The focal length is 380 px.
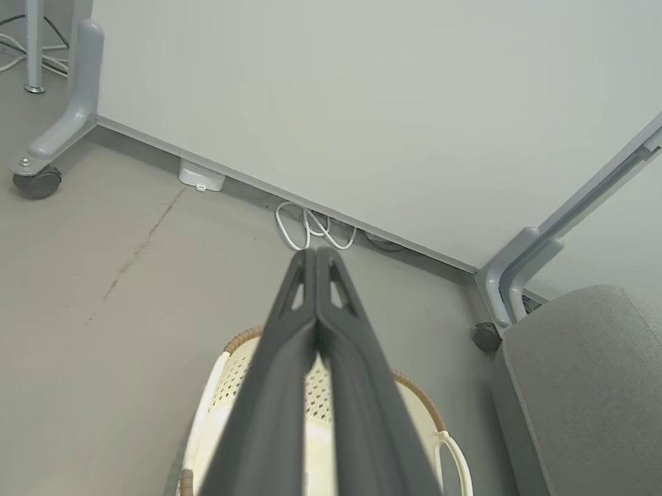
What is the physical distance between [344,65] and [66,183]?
53.1cm

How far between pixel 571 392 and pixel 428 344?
0.951ft

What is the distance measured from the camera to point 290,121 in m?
0.70

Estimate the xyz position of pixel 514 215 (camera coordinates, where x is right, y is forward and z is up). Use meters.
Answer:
(0.406, 0.834, 0.072)

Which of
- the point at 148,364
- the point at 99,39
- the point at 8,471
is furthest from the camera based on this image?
the point at 99,39

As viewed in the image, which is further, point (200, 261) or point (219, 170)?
point (219, 170)

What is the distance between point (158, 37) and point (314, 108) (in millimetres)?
287

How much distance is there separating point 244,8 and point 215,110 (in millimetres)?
184

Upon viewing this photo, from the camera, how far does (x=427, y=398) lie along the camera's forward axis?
0.49 meters

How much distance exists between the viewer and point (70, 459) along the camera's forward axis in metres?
0.41

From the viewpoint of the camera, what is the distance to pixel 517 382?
64.1 centimetres

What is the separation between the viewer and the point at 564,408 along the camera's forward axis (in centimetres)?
54.8

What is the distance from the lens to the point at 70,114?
0.66 metres

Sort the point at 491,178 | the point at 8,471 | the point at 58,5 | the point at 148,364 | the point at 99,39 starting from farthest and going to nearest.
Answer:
1. the point at 58,5
2. the point at 491,178
3. the point at 99,39
4. the point at 148,364
5. the point at 8,471

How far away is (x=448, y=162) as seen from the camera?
0.75 metres

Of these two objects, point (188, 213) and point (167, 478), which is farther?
point (188, 213)

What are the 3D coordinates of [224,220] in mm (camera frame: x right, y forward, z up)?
(-218, 771, 56)

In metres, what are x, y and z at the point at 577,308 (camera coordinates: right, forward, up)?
(0.396, 0.606, -0.097)

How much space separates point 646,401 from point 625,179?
1.632 feet

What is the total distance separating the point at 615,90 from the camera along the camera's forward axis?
0.65 meters

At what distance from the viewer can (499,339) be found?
838 millimetres

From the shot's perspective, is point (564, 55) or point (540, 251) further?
point (540, 251)

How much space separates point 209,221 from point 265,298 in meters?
0.20
